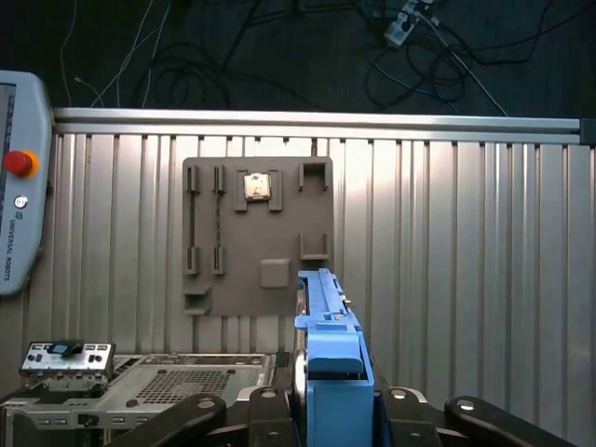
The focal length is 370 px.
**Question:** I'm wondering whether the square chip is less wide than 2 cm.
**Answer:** No.

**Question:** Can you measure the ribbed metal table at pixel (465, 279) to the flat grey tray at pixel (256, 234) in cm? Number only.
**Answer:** 29.9

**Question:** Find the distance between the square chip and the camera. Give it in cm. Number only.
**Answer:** 49.5

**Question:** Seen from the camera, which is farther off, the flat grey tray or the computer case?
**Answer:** flat grey tray

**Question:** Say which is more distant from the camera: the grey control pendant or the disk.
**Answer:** grey control pendant

